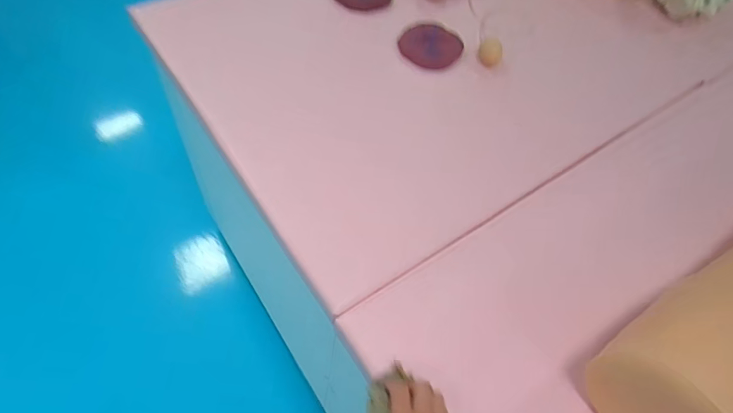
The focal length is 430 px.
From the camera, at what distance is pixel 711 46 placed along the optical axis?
1062 millimetres

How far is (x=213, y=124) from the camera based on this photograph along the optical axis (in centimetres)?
94.5

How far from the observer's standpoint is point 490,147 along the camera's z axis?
909mm

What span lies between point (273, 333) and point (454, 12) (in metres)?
1.076

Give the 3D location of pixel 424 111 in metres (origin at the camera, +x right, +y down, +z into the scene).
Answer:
(0.129, -0.211, 0.967)

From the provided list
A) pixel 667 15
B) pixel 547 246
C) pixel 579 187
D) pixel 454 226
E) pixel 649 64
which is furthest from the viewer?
pixel 667 15

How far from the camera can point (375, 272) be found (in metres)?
0.978

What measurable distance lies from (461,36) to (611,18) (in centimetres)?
43.7

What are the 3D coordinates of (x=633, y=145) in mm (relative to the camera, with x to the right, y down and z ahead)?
(539, -123, 874)

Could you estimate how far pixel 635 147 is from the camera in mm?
874

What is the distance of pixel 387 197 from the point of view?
3.263 ft

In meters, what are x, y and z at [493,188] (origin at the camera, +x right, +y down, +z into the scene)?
(0.261, -0.037, 0.893)

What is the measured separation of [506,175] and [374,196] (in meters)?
0.295

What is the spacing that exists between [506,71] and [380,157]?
33.0 cm

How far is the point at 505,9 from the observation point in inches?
40.81

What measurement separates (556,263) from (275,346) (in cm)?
100.5

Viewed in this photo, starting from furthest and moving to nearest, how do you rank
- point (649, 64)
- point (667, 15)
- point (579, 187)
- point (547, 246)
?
1. point (667, 15)
2. point (649, 64)
3. point (579, 187)
4. point (547, 246)

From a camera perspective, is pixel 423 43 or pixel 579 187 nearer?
pixel 579 187

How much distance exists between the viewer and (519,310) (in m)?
0.643

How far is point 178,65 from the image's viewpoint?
0.918 metres

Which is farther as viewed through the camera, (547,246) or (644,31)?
(644,31)

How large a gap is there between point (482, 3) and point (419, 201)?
0.511 meters

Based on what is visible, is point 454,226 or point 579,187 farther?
point 454,226
